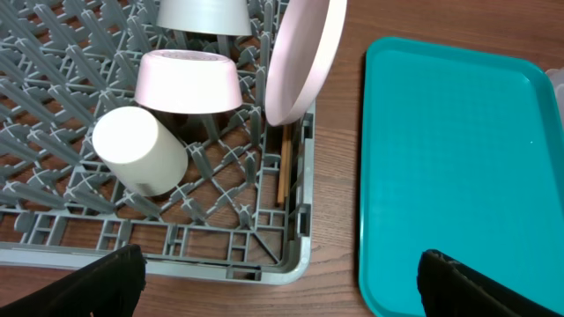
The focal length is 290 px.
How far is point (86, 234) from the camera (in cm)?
32.5
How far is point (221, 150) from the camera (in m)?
0.381
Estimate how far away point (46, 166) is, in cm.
34.9
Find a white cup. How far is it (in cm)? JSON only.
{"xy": [139, 150], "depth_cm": 25.1}
